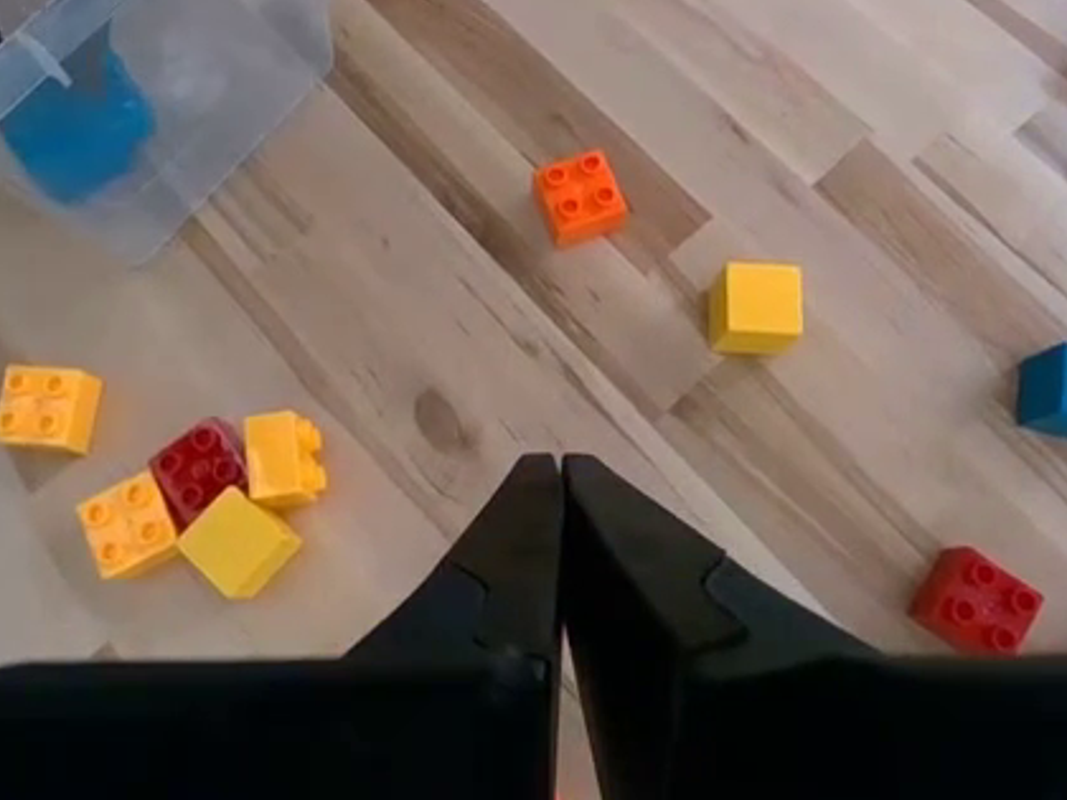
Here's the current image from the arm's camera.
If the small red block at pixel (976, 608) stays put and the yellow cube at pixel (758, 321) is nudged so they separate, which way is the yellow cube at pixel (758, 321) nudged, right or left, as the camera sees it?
Left.
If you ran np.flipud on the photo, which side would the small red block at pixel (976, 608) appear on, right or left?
Right.
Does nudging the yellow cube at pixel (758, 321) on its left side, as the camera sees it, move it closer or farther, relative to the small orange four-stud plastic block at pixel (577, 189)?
Farther.
